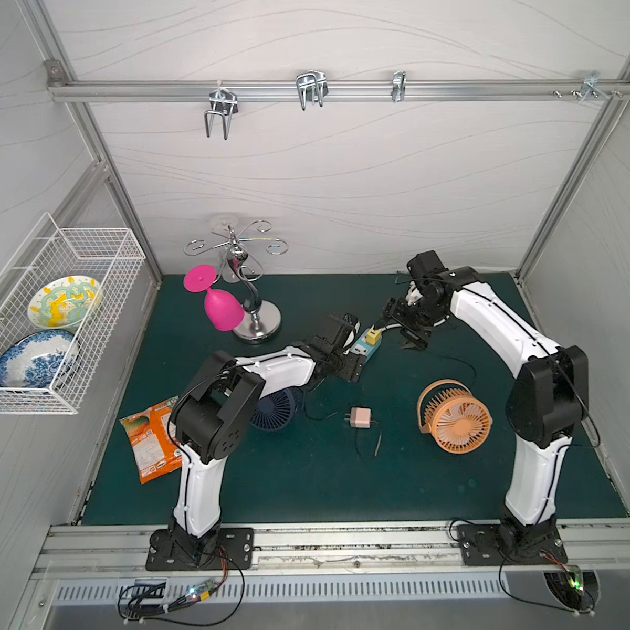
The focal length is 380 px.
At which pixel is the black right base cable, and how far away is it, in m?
(574, 581), 0.730 m
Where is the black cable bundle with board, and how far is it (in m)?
(137, 602), 0.698 m
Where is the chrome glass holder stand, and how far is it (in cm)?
(261, 319), 111.9 cm
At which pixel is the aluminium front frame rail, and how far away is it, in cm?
(71, 553), 76.0 cm
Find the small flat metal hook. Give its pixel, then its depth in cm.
(398, 91), 80.0 cm
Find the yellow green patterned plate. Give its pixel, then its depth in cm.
(62, 303), 71.4 cm
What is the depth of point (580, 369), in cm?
52.3
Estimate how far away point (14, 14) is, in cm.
70.9
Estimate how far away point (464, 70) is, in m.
0.819
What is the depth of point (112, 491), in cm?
83.6
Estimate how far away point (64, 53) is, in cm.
78.7
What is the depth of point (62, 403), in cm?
57.2
